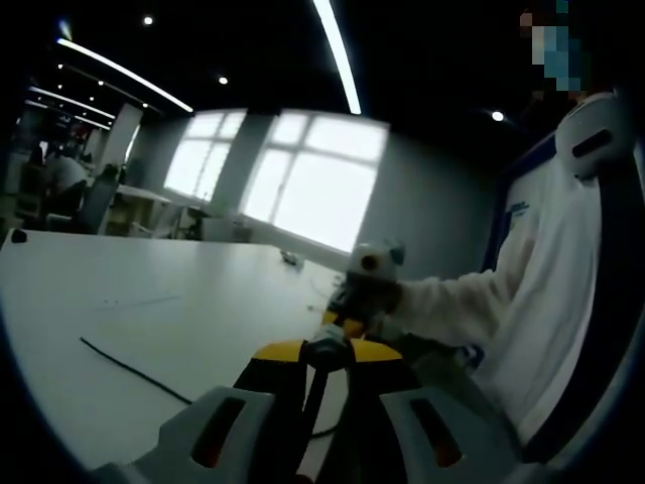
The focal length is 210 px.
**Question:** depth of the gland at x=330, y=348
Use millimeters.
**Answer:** 101 millimeters

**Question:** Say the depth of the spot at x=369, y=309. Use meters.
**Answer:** 0.283 meters

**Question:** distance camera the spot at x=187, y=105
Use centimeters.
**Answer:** 276.6 centimeters

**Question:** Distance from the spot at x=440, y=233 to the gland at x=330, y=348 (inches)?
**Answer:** 98.5 inches

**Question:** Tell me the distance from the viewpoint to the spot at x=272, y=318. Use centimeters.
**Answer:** 69.6 centimeters

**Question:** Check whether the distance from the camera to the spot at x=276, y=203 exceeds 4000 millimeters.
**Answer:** no

